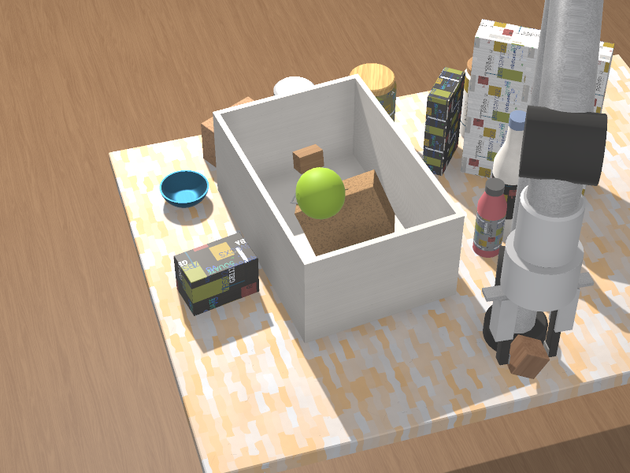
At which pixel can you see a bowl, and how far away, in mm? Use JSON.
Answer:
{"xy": [184, 188], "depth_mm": 2244}

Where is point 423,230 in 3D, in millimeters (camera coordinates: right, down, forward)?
(160, -9, 1939)

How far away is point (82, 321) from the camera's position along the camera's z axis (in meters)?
2.889

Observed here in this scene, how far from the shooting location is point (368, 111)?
2180 mm

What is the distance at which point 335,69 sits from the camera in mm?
3549

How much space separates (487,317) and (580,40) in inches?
28.31

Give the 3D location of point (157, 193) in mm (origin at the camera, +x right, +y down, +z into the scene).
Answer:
(-270, -73, 2242)

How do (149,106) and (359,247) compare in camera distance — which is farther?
(149,106)

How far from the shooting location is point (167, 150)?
232.2cm

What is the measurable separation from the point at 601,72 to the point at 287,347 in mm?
652

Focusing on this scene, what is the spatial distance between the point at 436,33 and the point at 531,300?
233.7 cm

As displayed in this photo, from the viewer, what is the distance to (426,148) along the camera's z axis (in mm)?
2248

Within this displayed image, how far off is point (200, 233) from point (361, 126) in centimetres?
33.1

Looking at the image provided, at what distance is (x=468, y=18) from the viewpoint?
146.60 inches

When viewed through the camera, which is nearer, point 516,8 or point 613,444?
point 613,444

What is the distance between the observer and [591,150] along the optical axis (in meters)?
1.295

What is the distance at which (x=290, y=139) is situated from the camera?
2229mm

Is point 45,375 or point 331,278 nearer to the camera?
point 331,278
